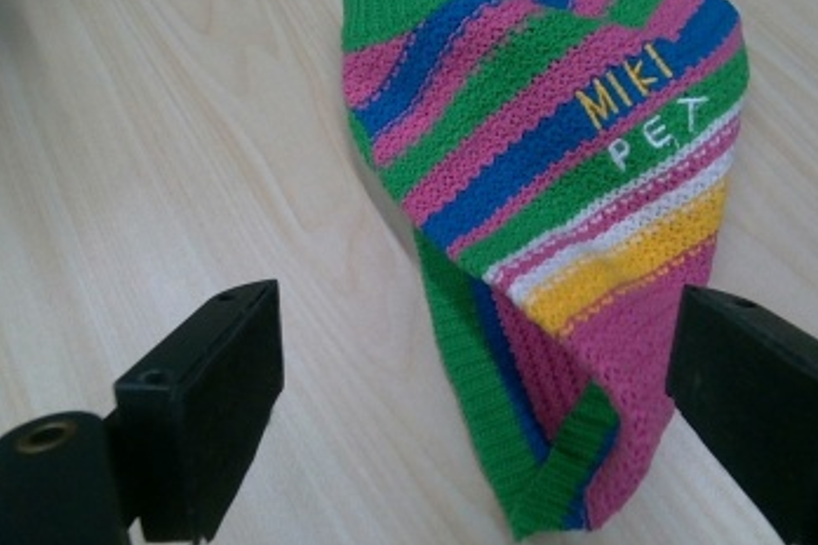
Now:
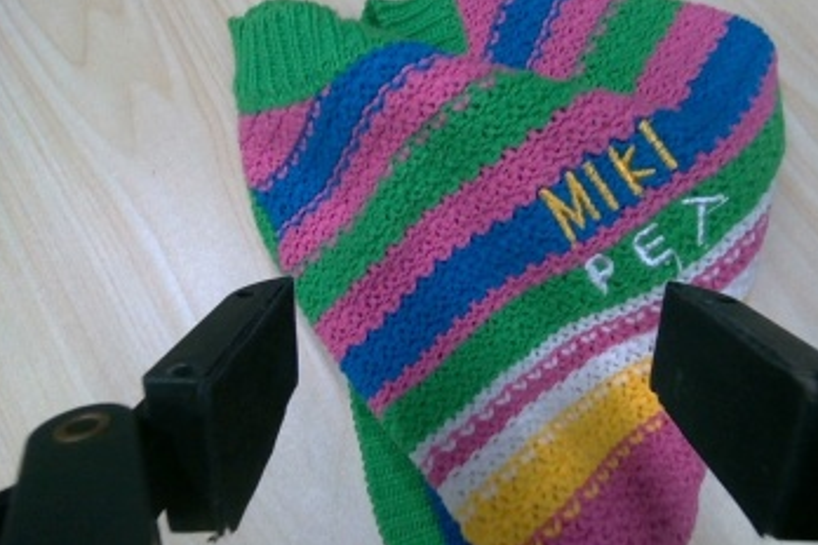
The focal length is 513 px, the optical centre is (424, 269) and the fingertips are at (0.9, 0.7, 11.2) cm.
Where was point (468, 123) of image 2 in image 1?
[526, 42]
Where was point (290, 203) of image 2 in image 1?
[381, 118]
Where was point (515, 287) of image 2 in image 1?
[555, 171]
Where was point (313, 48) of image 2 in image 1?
out of view
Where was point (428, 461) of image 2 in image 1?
[499, 273]
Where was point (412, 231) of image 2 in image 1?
[478, 129]
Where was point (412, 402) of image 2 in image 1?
[481, 247]
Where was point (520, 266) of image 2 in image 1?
[559, 153]
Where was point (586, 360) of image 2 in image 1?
[609, 226]
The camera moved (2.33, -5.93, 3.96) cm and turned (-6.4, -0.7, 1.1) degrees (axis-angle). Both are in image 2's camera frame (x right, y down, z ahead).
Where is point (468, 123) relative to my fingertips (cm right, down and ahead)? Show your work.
Match in image 1: (526, 42)
Lens distortion: small
With the camera's turn undone = (526, 42) rotated by (6.4, 0.7, -1.1) degrees = (534, -33)
Shift in y = -33 - 123 = -156 px
Pixels from centre = -33 - 269 = -302 px
Depth = (focal length · move down - pixels from centre · move ahead) / shift = (513 · (-5.93) - (-302) · 3.96) / (-156) = (-3042.09 - (-1195.92)) / (-156) = -1846.17 / (-156) = 11.8 cm
Right of the camera = (x - centre x) · depth / focal length = (468 - 424) · 11.8 / 513 = 1.0 cm
Down from the camera = (y - centre y) · depth / focal length = (123 - 269) · 11.8 / 513 = -3.4 cm
From the fingertips = (right, down, depth) - fingertips = (1.0, -3.4, 11.8) - (0.9, 0.7, 11.2) = (0.1, -4.1, 0.6) cm
Between the fingers? no
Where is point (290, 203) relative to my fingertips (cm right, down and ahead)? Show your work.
Match in image 1: (381, 118)
Lens distortion: small
With the camera's turn undone = (381, 118) rotated by (6.4, 0.7, -1.1) degrees = (382, 54)
Shift in y = 54 - 203 = -149 px
Pixels from centre = 54 - 269 = -215 px
Depth = (focal length · move down - pixels from centre · move ahead) / shift = (513 · (-5.93) - (-215) · 3.96) / (-149) = (-3042.09 - (-851.4)) / (-149) = -2190.69 / (-149) = 14.7 cm
Right of the camera = (x - centre x) · depth / focal length = (290 - 424) · 14.7 / 513 = -3.8 cm
Down from the camera = (y - centre y) · depth / focal length = (203 - 269) · 14.7 / 513 = -1.9 cm
From the fingertips = (right, down, depth) - fingertips = (-3.8, -1.9, 14.7) - (0.9, 0.7, 11.2) = (-4.7, -2.6, 3.5) cm
Between the fingers? no
